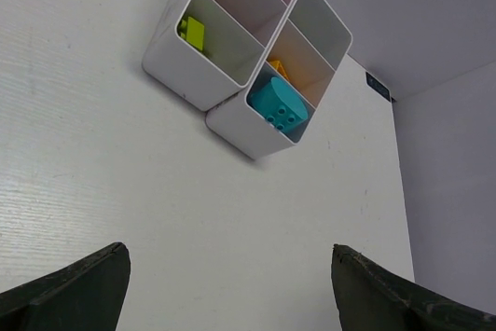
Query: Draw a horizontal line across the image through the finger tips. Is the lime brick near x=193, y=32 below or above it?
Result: above
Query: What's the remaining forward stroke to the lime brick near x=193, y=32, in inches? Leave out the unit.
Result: 11.1
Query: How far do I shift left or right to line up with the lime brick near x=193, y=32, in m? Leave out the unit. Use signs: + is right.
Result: -0.045
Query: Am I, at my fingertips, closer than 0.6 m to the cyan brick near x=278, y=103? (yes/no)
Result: yes
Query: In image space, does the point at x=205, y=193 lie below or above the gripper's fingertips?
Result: above
